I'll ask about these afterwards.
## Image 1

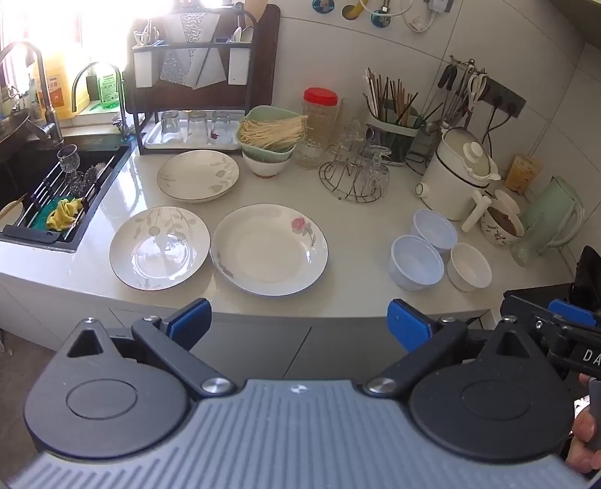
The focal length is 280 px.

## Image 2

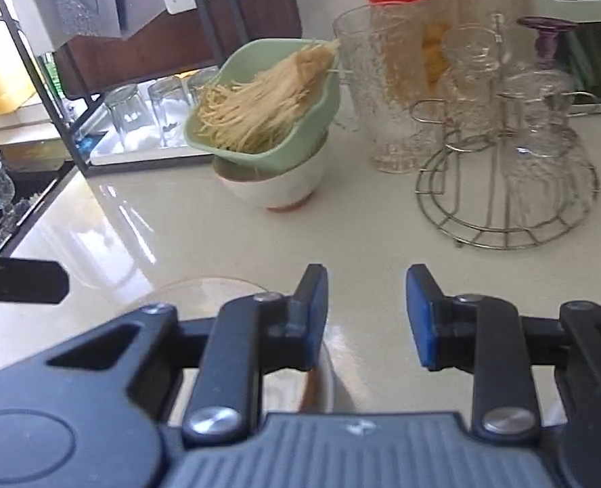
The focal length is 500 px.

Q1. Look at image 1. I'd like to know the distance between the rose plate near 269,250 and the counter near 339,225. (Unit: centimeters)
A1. 16.5

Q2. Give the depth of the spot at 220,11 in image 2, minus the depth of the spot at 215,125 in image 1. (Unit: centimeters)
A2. -17.3

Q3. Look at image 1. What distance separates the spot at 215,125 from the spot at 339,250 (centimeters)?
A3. 46.4

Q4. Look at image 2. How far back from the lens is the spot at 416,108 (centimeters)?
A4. 43.6

